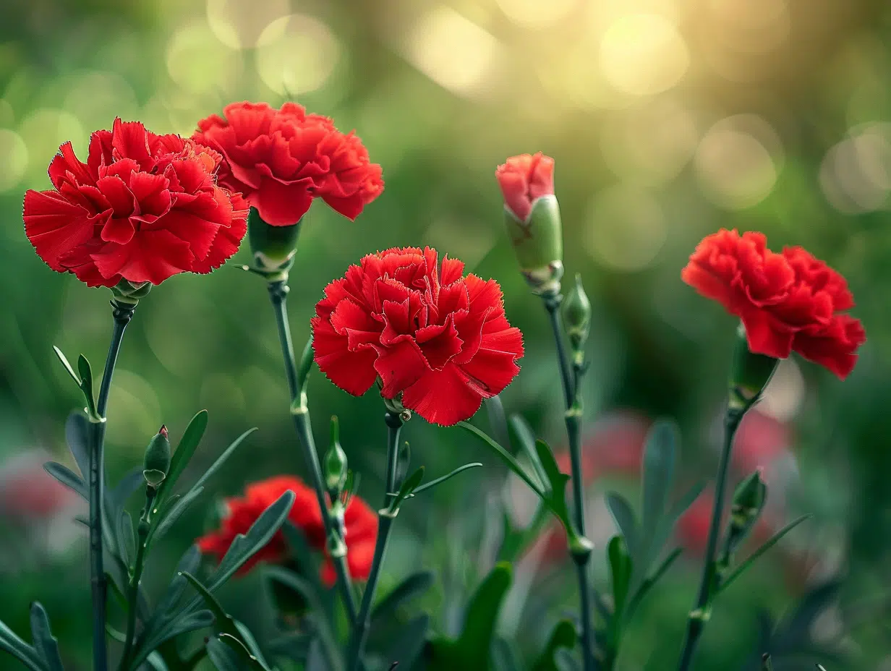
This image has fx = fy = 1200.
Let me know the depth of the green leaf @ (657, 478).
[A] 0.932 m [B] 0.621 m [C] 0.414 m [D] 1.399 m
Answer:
C
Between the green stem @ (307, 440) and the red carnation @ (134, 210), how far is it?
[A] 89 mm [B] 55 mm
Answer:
A
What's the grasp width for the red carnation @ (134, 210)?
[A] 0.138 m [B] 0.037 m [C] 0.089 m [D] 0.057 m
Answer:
D
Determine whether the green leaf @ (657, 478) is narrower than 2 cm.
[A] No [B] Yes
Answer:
B
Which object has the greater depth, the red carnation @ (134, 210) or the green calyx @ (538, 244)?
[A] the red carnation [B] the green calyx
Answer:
B
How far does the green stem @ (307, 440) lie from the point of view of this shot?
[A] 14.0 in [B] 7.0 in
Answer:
A
